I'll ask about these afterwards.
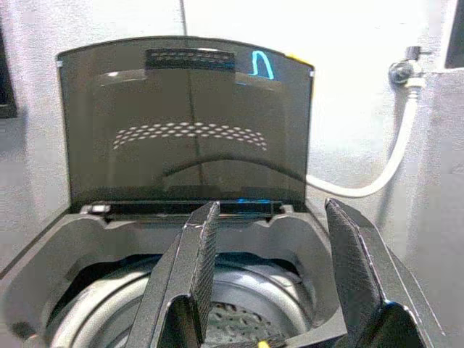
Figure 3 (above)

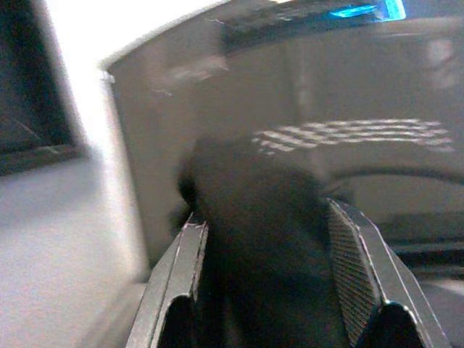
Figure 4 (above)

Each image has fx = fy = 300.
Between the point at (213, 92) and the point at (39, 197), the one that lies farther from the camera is the point at (39, 197).
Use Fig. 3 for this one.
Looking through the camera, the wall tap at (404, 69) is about 25.9 inches away.
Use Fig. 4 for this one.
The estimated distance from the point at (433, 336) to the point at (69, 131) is 19.2 inches.
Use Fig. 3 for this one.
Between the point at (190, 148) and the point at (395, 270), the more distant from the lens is the point at (190, 148).
